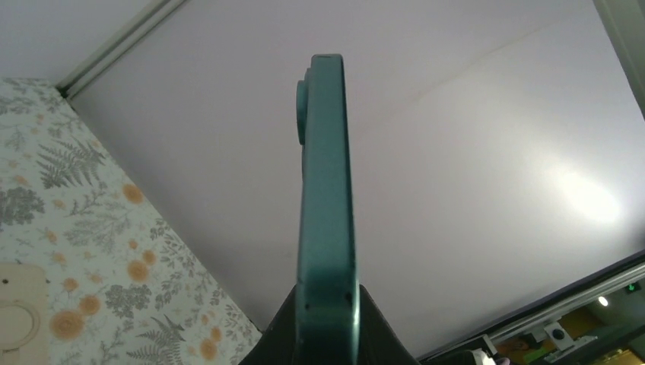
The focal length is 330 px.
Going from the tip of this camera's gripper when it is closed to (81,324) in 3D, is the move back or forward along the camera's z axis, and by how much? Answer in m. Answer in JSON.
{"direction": "forward", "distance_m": 0.352}

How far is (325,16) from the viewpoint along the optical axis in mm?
638

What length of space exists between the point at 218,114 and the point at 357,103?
0.965 ft

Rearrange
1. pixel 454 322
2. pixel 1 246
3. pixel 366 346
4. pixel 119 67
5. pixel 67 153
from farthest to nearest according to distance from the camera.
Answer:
pixel 454 322 → pixel 119 67 → pixel 67 153 → pixel 1 246 → pixel 366 346

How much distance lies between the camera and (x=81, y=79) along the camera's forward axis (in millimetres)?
677

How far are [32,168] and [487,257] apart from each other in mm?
894

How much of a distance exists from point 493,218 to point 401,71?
1.258ft

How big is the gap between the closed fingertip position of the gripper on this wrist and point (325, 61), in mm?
70

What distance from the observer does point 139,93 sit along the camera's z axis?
69.4cm

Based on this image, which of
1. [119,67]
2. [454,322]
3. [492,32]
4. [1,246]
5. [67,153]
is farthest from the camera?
[454,322]

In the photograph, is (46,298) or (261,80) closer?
(46,298)

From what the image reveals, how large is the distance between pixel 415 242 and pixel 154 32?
0.716 meters

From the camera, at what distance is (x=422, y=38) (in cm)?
63.9

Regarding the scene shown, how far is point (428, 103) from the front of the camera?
67.3cm

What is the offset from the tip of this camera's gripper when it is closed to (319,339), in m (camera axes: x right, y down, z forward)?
(-0.003, -0.007, -0.037)

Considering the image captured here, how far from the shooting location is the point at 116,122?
71.1cm

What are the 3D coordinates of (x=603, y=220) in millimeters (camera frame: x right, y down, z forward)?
(617, 85, 719)

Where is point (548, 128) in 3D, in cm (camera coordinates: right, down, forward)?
(46.3, -10.8, 67.1)

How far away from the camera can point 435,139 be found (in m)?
0.692

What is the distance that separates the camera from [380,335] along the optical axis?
0.203 feet

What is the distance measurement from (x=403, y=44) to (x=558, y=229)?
0.534 metres

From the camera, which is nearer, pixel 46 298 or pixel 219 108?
pixel 46 298

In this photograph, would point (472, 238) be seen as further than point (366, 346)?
Yes

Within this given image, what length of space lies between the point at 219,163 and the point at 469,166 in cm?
54.5

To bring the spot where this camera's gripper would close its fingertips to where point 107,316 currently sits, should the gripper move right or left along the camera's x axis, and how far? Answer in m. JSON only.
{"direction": "left", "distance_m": 0.323}

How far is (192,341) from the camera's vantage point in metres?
0.593

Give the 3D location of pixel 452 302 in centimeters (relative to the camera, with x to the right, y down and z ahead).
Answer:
(31.5, 29.5, 79.9)
